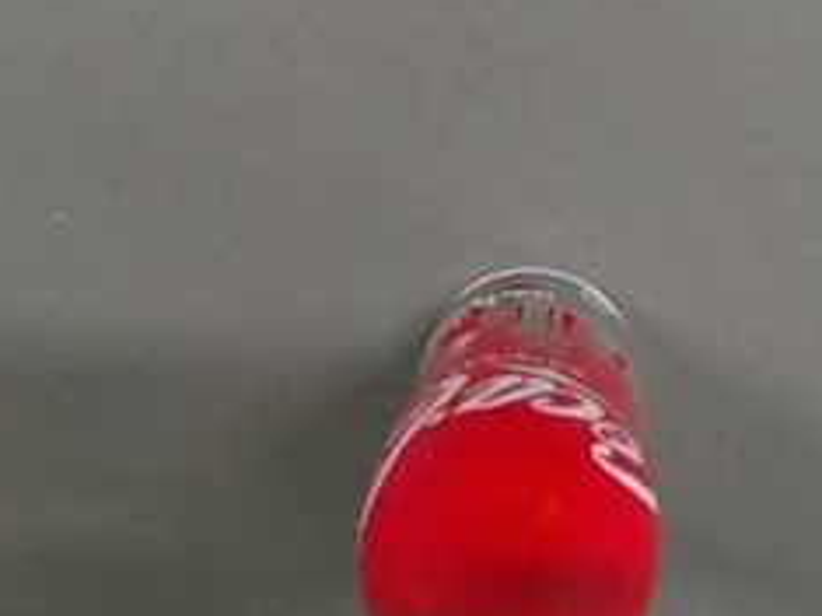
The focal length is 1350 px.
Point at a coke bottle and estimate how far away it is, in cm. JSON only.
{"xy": [508, 537], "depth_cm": 20.0}
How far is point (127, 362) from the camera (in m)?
0.341
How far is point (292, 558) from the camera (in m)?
0.347
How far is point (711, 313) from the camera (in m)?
0.332
